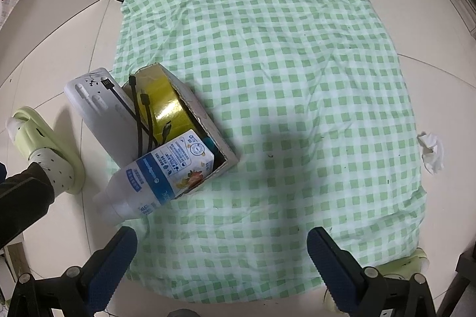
Question: I need the width of the white bottle. Measure in cm.
Answer: I'd put it at 4.9 centimetres.

Question: For the green checked cloth and the small cardboard box, which is farther from the camera?
Answer: The green checked cloth.

Question: Report the depth value at the white bottle. Measure in cm.
Answer: About 18.2 centimetres.

